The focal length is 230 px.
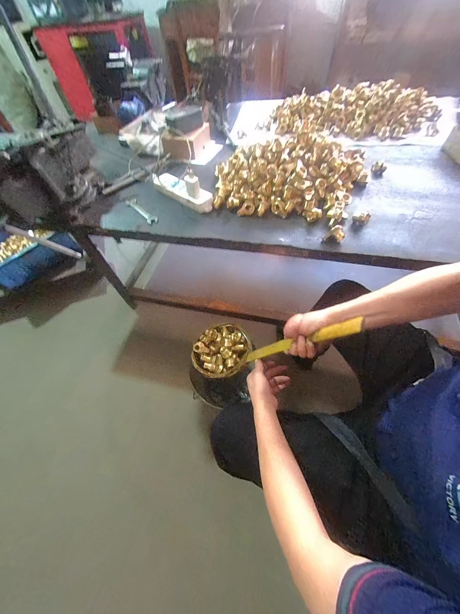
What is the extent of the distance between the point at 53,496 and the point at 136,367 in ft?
1.950

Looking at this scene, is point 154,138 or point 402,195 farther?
point 154,138

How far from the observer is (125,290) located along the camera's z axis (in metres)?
1.075

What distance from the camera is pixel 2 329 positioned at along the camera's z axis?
1230mm

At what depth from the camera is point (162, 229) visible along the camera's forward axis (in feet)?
1.904

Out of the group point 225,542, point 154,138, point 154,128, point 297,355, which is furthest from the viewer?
point 225,542

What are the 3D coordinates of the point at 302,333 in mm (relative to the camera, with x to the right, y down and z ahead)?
(128, 46, 399)

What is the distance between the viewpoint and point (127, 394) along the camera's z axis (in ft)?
4.557

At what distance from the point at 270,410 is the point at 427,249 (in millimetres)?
470

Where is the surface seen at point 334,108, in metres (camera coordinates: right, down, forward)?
(0.382, -0.723, 0.824)

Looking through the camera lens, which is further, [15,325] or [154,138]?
[15,325]

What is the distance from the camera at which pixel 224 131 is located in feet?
2.946

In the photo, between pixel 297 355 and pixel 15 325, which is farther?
pixel 15 325

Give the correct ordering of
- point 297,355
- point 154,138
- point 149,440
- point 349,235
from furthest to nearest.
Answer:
point 149,440
point 154,138
point 349,235
point 297,355

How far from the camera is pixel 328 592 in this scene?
216 mm

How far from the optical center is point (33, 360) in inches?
49.74

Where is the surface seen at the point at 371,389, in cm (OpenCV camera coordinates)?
(29.0, 16.9, 46.4)

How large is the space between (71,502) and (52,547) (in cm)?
14.3

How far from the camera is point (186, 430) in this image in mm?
1348

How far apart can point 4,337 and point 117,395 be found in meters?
0.674

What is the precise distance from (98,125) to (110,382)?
1.320m

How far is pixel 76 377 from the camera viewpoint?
4.349 ft

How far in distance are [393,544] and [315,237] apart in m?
0.530
